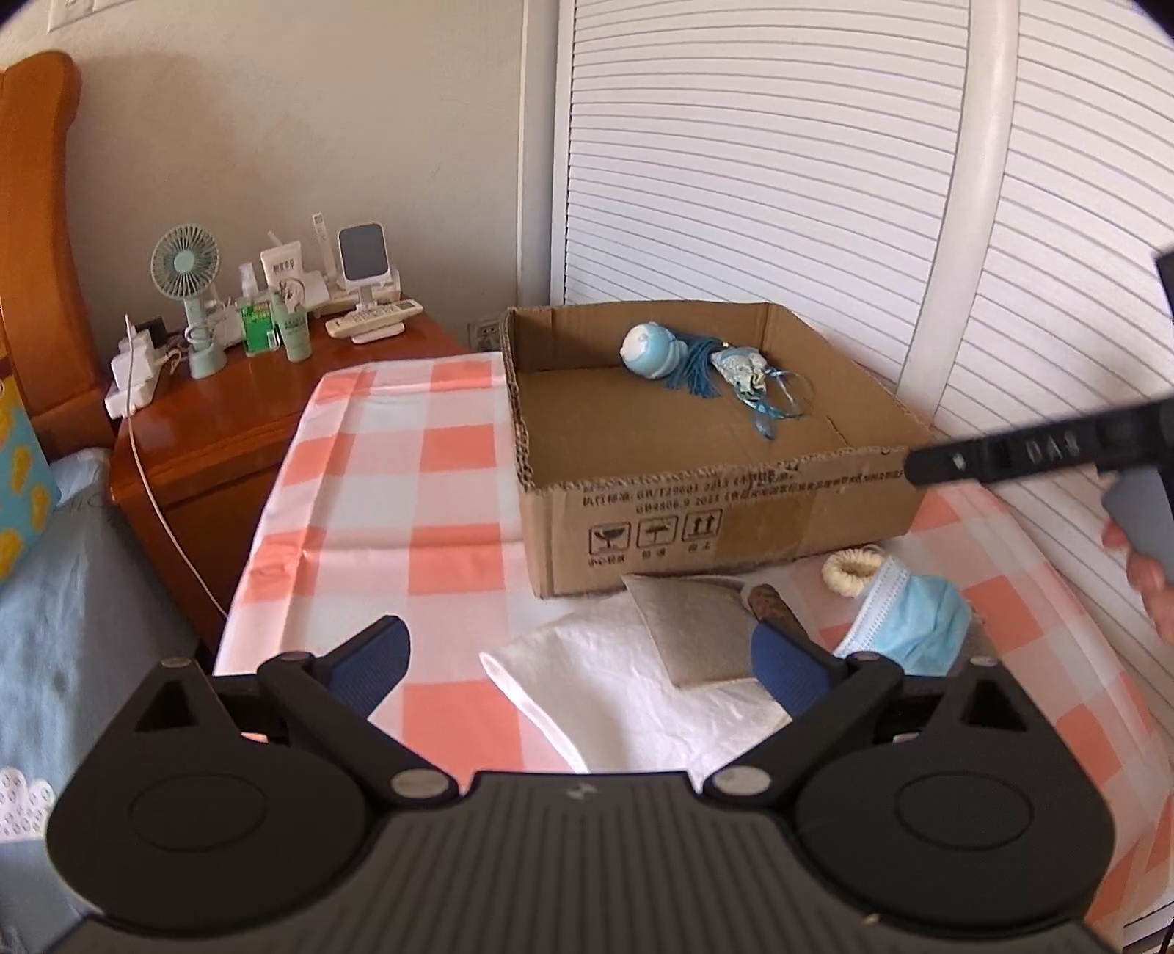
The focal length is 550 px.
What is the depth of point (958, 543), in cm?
31.7
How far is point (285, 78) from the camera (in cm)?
56.5
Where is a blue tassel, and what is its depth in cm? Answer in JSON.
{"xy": [690, 376], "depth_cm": 44.6}
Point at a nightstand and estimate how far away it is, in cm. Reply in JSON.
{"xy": [213, 439], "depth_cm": 48.4}
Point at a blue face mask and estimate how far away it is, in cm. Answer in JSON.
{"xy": [915, 621], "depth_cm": 20.1}
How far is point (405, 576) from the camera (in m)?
0.29
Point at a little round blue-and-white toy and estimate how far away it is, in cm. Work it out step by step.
Location: (650, 352)
Opposite edges: (627, 334), (675, 368)
Apparent size = √((675 - 627)² + (368 - 334)²) = 59 px
True size ≈ 4.7 cm
Distance = focal length × true size / apparent size = 550 × 4.7 / 59 = 43.8 cm
